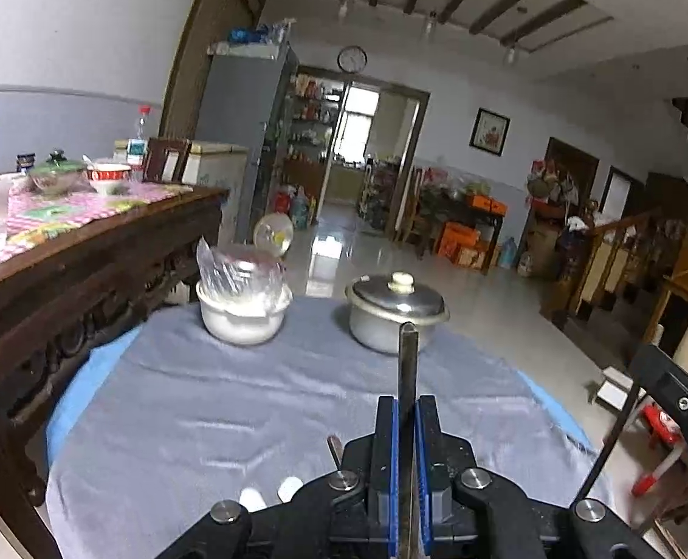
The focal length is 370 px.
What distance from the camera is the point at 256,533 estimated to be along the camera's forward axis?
0.065 m

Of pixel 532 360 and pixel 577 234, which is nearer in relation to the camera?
pixel 532 360

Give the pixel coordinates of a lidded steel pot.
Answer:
(397, 312)

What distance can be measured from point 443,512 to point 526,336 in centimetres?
289.8

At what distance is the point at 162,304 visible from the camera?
766mm

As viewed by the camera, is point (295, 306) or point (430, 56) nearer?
point (295, 306)

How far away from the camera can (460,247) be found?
14.373 feet

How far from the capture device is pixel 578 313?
9.732 feet

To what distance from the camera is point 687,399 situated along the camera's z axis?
0.298ft

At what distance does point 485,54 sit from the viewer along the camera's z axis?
12.788ft

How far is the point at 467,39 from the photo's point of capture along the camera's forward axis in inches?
142.93

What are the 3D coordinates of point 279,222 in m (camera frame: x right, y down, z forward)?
(-0.503, -0.438, 2.830)

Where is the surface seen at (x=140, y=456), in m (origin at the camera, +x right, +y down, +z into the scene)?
(-0.255, 0.203, 0.366)

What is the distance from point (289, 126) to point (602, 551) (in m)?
4.646

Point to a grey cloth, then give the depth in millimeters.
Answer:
(206, 429), 441 millimeters

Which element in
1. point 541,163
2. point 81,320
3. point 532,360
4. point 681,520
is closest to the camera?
point 81,320

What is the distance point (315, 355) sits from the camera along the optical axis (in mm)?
678

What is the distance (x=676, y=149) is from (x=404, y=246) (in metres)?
4.578

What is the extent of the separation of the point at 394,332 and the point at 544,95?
17.042 feet

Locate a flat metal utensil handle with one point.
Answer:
[408, 373]
